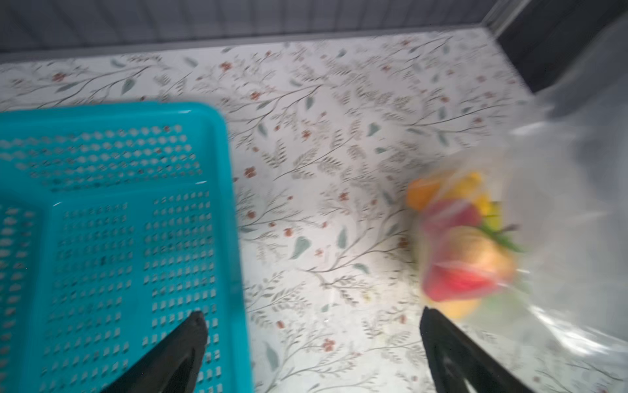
Is the teal basket located at (102, 204) more than 0.2 m from where the picture was taken? Format: JSON
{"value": true}

Say the depth of point (366, 159). Use metres. Roughly is fine. Format: JSON
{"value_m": 0.36}

